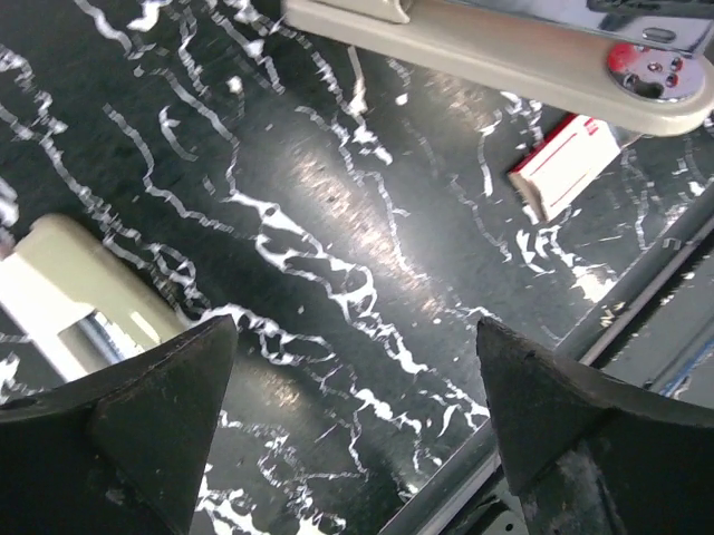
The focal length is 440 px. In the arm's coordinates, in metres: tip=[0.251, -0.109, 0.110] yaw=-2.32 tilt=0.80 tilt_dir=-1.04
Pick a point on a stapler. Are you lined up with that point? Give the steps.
Stapler: at (620, 61)
Spot straight below the gripper: (304, 286)
Error right in the picture ≈ 0.079 m
Error up in the picture ≈ 0.087 m
Picture right, in the arm's axes = (cos(yaw), sin(yaw)) = (cos(-2.32), sin(-2.32)) = (-0.681, -0.732)
Picture up, in the arm's axes = (-sin(yaw), cos(yaw)) = (0.732, -0.681)
Move = error right × picture right + error up × picture up = 0.079 × (-0.681, -0.732) + 0.087 × (0.732, -0.681) = (0.010, -0.117) m
Target = tip + move = (0.251, -0.109) + (0.010, -0.117) = (0.261, -0.226) m
Length of the move = √(0.010² + (-0.117)²) = 0.117 m
Lined up (within 0.02 m)? 0.117 ≥ 0.02, so no
